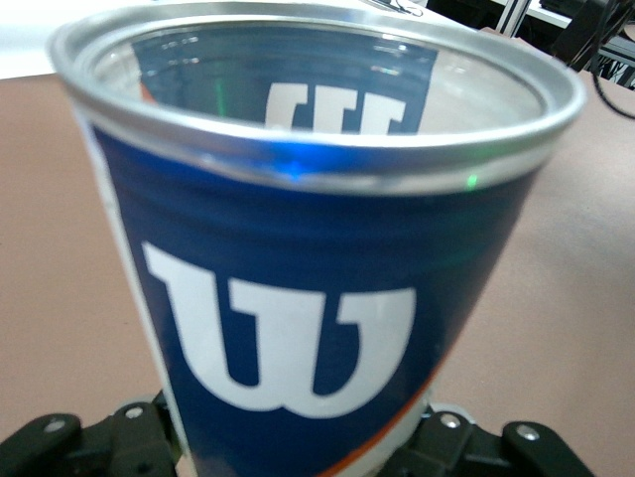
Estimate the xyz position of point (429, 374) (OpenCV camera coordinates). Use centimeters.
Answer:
(3.2, 3.8, 11.2)

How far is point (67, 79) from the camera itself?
7.4 cm

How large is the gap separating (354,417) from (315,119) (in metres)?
0.10

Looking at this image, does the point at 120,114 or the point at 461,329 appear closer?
the point at 120,114

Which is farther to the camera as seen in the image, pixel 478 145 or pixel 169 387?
pixel 169 387

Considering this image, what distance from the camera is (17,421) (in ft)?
0.65

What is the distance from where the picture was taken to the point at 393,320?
8.4 cm

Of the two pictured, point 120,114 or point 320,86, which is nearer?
point 120,114

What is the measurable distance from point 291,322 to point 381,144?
0.04m

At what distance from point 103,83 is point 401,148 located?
6.2 centimetres

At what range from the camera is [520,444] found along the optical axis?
0.328ft

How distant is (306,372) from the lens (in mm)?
80

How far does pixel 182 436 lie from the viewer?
119 mm

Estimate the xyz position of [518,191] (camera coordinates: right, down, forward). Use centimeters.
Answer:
(5.7, -1.5, 11.1)

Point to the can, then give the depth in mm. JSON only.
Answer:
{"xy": [299, 288], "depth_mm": 70}

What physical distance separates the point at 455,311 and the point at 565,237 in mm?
367

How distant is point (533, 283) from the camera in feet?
1.11

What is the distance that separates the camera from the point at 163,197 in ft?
0.22
